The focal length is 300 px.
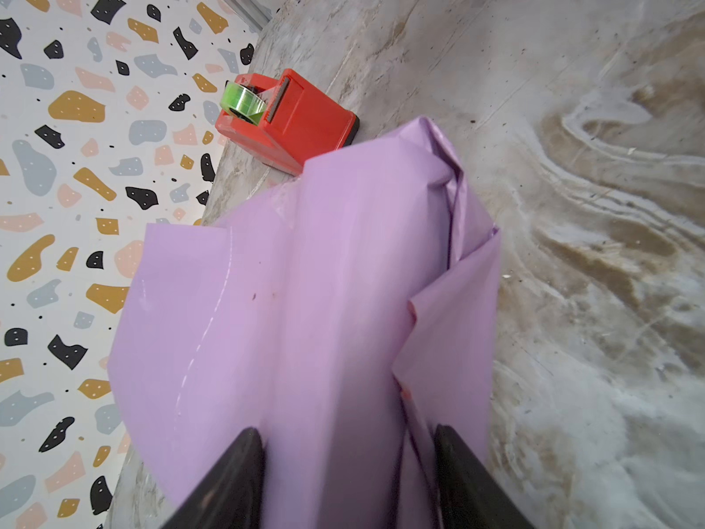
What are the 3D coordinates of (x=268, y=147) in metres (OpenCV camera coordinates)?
(-0.071, -0.091, 0.254)

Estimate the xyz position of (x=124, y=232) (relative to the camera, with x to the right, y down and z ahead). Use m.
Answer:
(-0.352, -0.046, 0.456)

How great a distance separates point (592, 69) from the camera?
138mm

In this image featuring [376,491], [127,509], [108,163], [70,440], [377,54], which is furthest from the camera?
[108,163]

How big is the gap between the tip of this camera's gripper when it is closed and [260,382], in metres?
0.038

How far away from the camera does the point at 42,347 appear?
383mm

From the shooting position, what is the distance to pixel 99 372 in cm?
42.0

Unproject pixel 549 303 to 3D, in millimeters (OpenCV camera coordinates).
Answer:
(80, 15, 119)

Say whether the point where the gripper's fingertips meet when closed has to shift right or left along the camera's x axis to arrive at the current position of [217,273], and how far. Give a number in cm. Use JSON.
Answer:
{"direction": "left", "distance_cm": 6.9}

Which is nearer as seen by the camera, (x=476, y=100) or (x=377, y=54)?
(x=476, y=100)

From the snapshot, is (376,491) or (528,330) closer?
(376,491)

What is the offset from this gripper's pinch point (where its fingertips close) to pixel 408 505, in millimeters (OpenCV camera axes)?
(16, 1, -20)

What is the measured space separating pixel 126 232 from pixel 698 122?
588 millimetres

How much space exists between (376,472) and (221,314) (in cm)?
9.9

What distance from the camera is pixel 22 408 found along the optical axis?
1.196 ft

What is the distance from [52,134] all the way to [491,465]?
603 mm

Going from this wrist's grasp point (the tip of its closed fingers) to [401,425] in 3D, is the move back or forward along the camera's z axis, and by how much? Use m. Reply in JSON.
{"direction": "back", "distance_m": 0.018}

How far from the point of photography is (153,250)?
186 millimetres

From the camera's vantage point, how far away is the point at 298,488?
0.065 metres

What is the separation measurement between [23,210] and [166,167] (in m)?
0.187

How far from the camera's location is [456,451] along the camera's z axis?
0.251 ft

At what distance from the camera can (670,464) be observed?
3.32 inches

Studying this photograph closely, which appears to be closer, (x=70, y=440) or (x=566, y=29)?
(x=566, y=29)

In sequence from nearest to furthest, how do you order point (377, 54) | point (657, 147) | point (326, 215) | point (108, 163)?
1. point (326, 215)
2. point (657, 147)
3. point (377, 54)
4. point (108, 163)

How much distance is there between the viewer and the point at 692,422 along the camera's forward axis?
0.084 meters

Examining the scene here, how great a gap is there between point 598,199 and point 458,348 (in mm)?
85

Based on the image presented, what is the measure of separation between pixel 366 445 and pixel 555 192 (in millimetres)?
127
